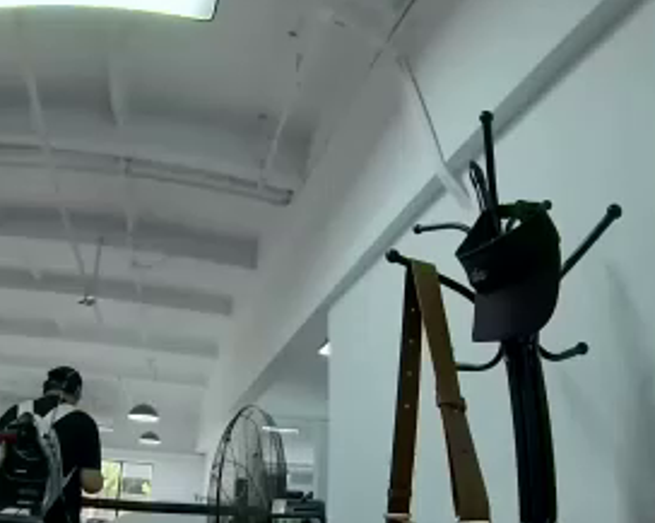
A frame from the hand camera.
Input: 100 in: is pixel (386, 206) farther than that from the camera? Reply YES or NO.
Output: NO
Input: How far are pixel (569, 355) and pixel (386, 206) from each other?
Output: 111.8 cm
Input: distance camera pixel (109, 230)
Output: 333.0 cm
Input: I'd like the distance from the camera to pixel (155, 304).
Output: 398.2 cm
